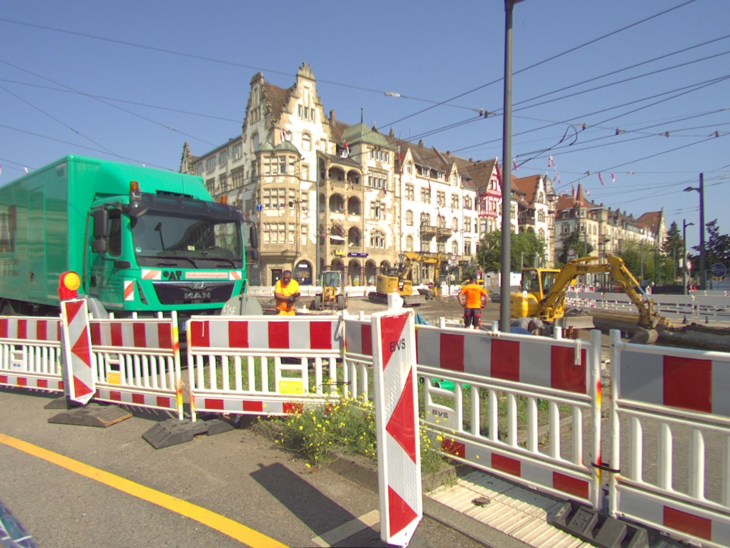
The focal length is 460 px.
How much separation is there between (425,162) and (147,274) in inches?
191

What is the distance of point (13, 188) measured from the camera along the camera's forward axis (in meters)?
9.39

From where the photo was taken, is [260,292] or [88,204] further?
[88,204]

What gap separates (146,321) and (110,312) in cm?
269

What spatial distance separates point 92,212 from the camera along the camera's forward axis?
728 cm

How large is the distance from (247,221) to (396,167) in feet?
17.1

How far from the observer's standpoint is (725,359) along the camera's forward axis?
41.1 ft

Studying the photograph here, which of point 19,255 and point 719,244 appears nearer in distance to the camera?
point 19,255

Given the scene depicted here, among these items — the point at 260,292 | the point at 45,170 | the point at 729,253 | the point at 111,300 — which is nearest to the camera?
the point at 260,292

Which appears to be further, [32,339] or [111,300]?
[111,300]

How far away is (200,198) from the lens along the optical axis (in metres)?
8.80

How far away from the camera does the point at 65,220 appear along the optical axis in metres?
7.52

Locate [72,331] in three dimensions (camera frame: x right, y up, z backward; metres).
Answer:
(-3.18, -0.60, -4.83)

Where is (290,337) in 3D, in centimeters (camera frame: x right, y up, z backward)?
(-155, -127, -940)

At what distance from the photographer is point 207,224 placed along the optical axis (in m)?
8.69

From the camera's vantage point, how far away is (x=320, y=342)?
502 inches

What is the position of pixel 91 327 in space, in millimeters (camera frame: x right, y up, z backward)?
(-3178, -606, -5165)

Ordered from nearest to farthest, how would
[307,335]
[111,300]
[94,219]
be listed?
1. [111,300]
2. [94,219]
3. [307,335]

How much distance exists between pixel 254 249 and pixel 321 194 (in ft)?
143

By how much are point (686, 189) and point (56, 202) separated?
3862 cm

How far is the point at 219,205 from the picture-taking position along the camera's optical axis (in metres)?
7.97

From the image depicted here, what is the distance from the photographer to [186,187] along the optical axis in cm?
778

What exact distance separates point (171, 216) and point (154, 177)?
1070mm
